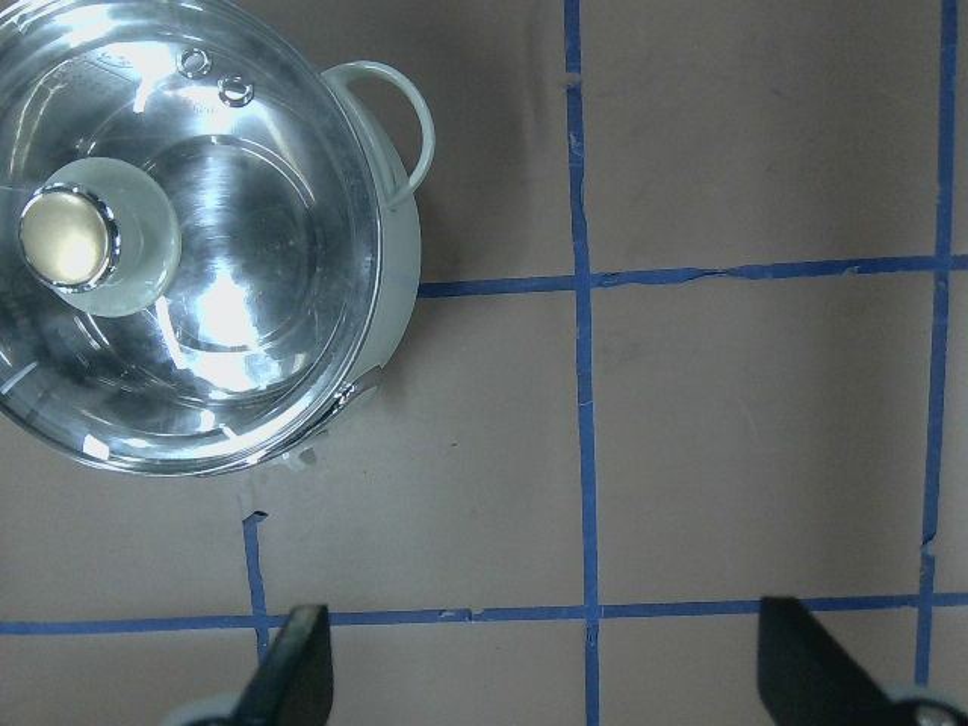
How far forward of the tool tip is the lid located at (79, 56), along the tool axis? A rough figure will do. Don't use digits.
Eight inches.
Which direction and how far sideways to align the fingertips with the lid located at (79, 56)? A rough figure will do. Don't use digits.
Eight inches left.
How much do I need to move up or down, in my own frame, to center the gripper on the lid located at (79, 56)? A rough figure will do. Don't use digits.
Seven inches up.
